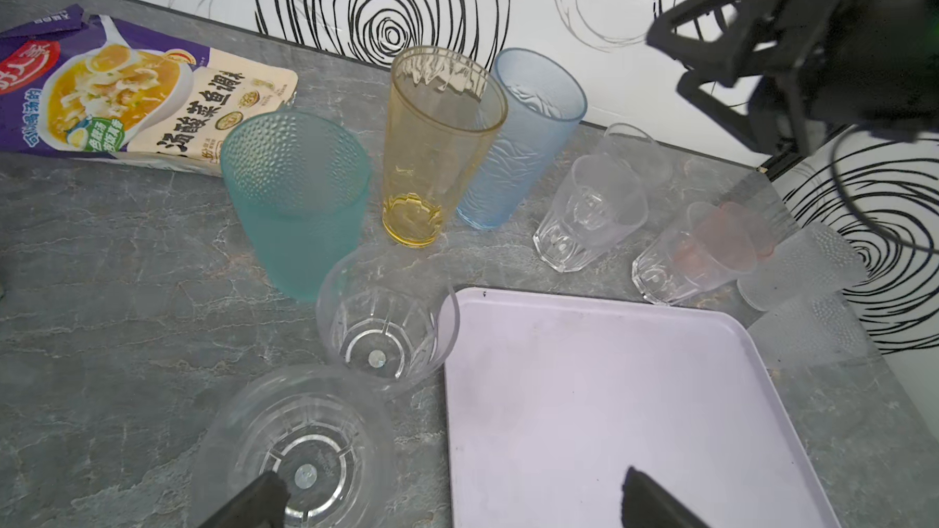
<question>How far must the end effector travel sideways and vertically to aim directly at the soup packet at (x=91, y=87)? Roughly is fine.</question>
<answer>To point right at the soup packet, I need to shift 300 millimetres left and 94 millimetres up.</answer>
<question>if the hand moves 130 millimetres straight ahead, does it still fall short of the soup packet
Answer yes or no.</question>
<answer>Yes.</answer>
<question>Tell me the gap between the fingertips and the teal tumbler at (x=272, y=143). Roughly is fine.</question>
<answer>Measured at the fingertips, my distance to the teal tumbler at (x=272, y=143) is 209 millimetres.</answer>
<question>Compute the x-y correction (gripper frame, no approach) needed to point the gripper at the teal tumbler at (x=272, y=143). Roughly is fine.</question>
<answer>The alignment correction needed for the teal tumbler at (x=272, y=143) in the tool frame is 112 millimetres left and 63 millimetres up.</answer>
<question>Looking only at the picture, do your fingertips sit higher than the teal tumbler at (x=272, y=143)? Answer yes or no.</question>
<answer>No.</answer>
